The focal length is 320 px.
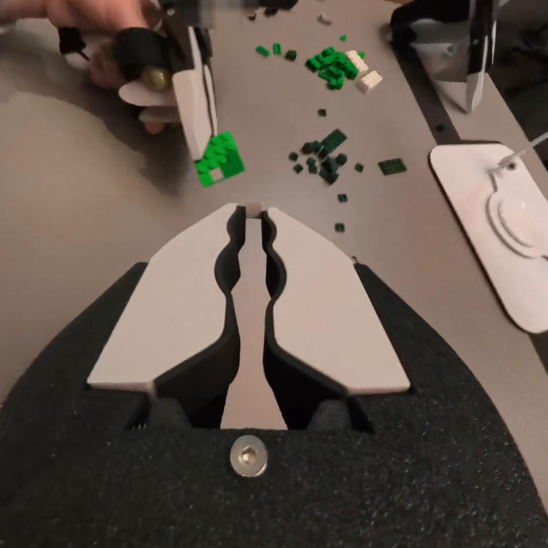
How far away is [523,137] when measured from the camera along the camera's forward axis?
1.554 feet

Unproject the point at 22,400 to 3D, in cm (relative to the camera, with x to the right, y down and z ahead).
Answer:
(-4.7, 2.3, 6.1)

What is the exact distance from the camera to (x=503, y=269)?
362 millimetres

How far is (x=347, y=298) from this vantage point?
86mm

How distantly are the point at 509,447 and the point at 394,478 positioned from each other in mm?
24

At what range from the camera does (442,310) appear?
32.0 centimetres

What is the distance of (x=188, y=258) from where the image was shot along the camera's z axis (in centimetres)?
9.5

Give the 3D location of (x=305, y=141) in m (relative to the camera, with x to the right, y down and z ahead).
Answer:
(0.032, -0.140, 0.321)

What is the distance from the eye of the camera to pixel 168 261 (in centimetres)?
9.4

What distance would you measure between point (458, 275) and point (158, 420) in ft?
1.148

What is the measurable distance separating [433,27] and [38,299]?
0.551m

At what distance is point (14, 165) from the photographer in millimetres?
213

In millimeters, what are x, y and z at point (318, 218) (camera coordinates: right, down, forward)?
(41, -55, 299)

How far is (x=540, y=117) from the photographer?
1.905 metres

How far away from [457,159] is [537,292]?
0.171 m

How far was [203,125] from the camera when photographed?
0.201 metres
